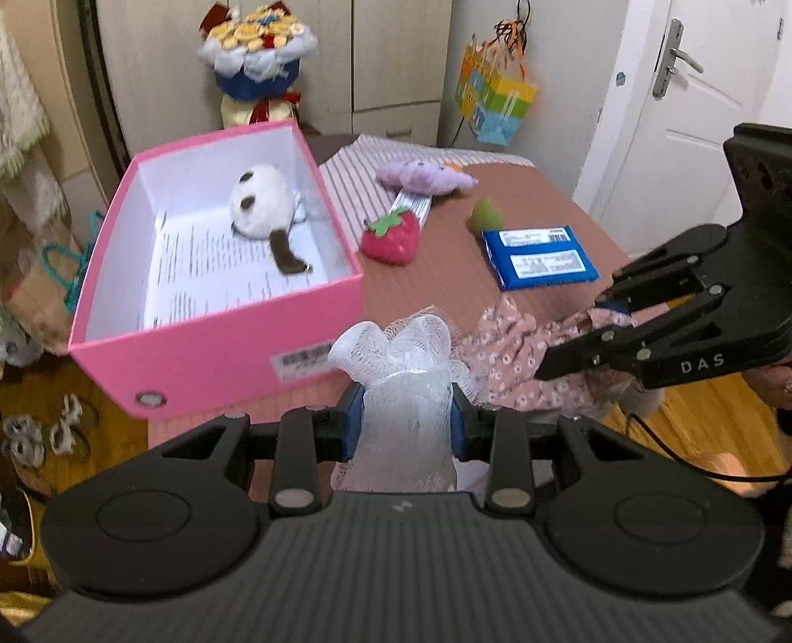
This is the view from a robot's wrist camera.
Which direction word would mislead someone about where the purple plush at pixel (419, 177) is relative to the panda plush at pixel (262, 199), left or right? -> left
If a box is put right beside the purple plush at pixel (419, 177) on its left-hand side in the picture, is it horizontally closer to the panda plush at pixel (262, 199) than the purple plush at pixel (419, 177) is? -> yes
